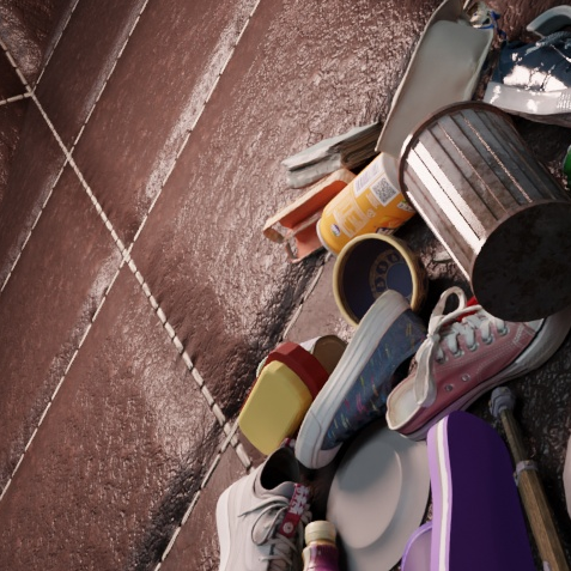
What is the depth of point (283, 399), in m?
1.25
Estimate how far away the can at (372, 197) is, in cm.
130.7
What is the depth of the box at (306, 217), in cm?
142.6
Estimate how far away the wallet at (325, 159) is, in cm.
143.3
